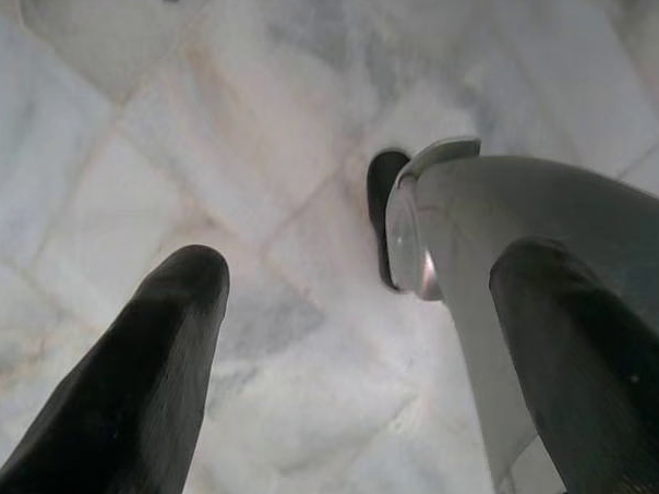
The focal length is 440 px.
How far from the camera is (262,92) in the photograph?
563 mm

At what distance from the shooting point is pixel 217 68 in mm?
559

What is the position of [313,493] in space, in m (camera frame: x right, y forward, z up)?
(-0.023, 0.654, -0.372)

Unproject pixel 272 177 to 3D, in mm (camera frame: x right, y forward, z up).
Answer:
(-74, 579, 90)

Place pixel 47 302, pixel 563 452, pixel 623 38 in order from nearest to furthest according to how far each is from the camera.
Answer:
pixel 563 452 < pixel 623 38 < pixel 47 302

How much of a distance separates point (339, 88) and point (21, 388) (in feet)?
2.073

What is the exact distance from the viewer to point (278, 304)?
60.5 cm

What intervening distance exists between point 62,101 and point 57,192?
11.9 centimetres

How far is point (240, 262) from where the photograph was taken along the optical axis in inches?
23.50

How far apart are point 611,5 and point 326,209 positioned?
1.397 feet

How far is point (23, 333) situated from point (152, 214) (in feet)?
0.886

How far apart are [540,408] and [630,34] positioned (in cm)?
63.9

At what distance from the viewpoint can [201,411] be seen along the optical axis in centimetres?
8.6

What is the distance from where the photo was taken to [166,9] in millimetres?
548

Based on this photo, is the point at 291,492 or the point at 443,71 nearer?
the point at 443,71

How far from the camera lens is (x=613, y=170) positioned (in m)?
0.572

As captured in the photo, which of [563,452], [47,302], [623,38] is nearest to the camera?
[563,452]

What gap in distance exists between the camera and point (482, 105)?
1.837 ft

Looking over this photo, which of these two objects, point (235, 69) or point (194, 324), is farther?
point (235, 69)

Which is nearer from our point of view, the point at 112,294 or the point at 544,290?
the point at 544,290

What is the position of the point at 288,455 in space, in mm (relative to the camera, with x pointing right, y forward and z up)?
(-59, 642, -308)

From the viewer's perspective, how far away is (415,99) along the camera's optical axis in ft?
1.838

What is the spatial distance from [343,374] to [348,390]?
0.026m
